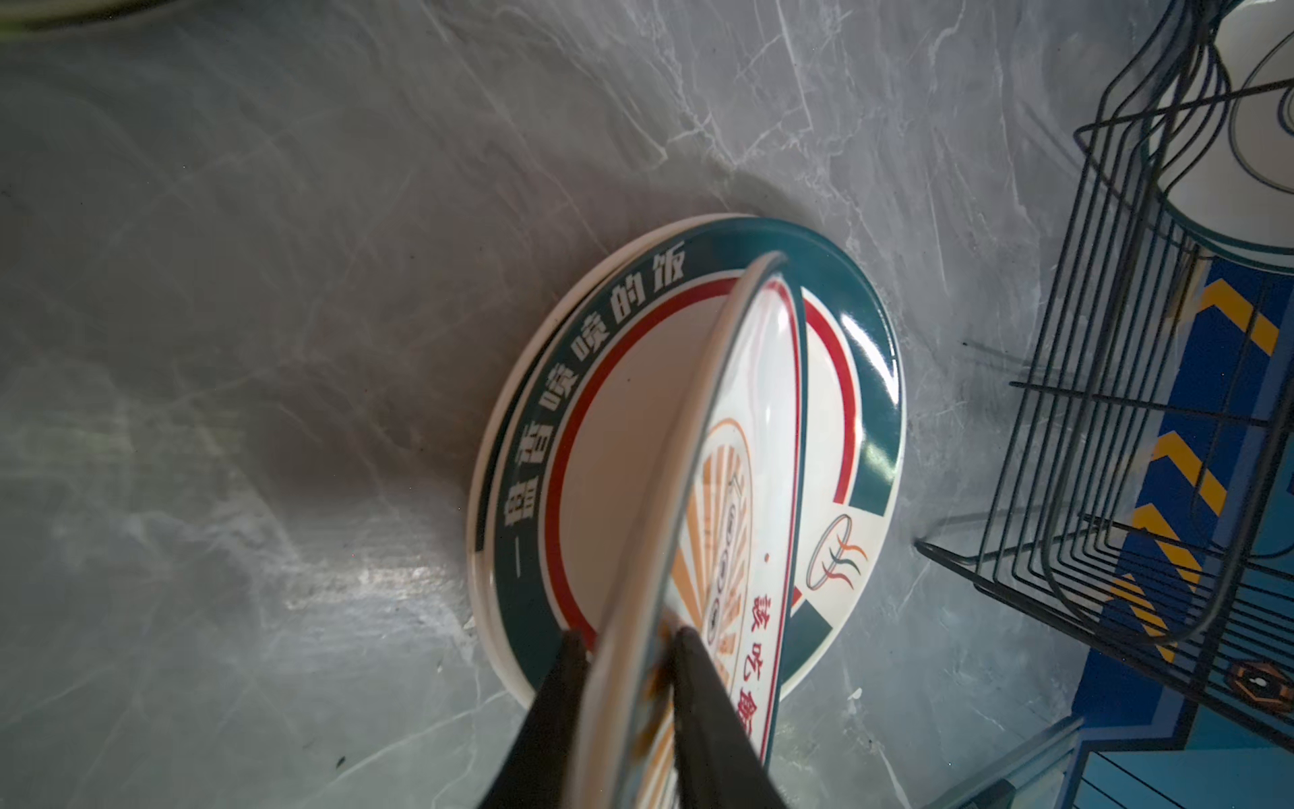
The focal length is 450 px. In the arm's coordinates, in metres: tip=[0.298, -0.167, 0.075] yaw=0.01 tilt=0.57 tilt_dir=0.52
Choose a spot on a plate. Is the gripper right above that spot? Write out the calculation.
Plate: pixel (559, 495)
Where the gripper would land: (552, 557)
Gap right in the image ≈ 0.004 m
Gap up in the image ≈ 0.016 m
Image right, in the arm's axes = (cos(yaw), sin(yaw)) = (cos(0.01), sin(0.01)) = (1.000, 0.010)
Image up, in the arm's axes = (-sin(yaw), cos(yaw)) = (-0.010, 1.000)
Move = gap right · image right + gap up · image up = 0.004 · (1.000, 0.010) + 0.016 · (-0.010, 1.000) = (0.004, 0.016) m
New position = tip + move = (0.298, -0.167) + (0.004, 0.016) = (0.302, -0.151) m
Distance to move = √(0.004² + 0.016²) = 0.016 m
Lined up (within 0.02 m)? 0.016 < 0.02, so yes
